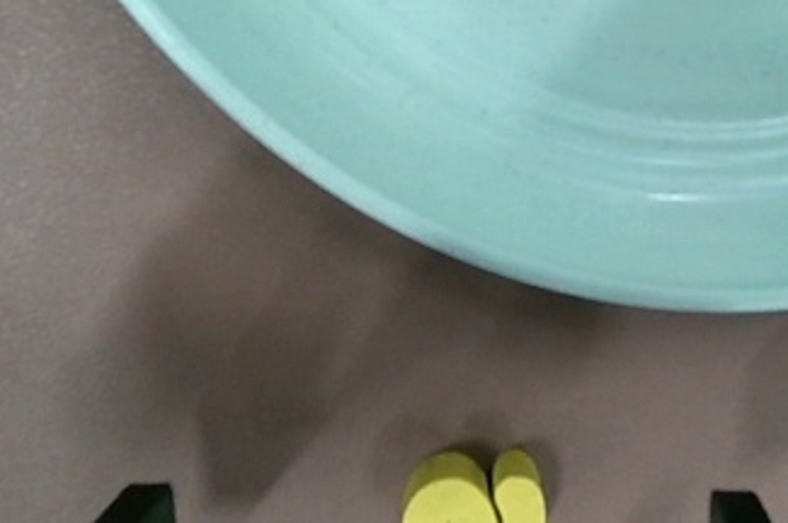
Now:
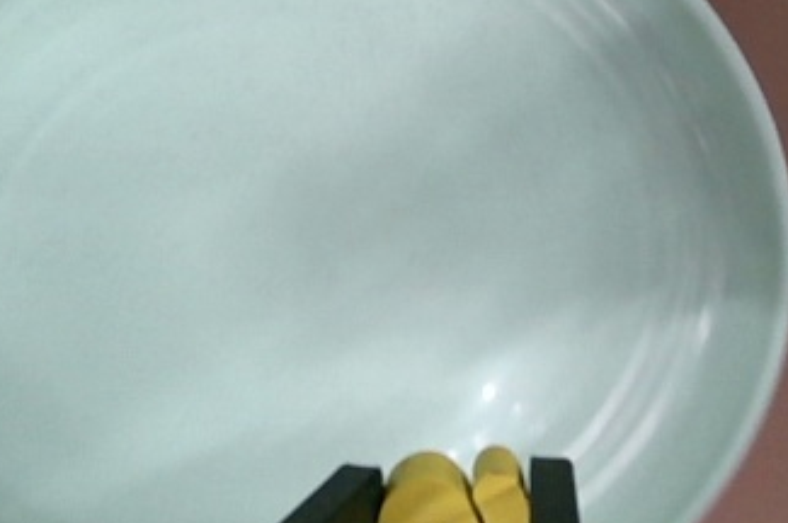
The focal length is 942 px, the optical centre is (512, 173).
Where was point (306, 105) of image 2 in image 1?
out of view
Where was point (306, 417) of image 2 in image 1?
out of view
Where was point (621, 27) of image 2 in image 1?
out of view
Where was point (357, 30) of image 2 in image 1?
out of view
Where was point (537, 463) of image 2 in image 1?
on the gripper
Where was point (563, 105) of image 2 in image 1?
out of view
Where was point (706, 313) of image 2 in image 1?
out of view
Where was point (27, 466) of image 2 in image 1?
out of view
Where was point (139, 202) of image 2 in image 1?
out of view
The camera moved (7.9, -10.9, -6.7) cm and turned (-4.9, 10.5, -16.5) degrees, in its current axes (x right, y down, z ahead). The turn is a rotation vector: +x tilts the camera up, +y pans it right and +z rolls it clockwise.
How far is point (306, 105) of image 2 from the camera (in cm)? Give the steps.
Match in image 1: out of view, so can't triangulate
Depth by eye ≈ 17.8 cm
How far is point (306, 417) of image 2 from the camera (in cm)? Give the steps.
Match in image 1: out of view, so can't triangulate
Depth by eye ≈ 20.7 cm
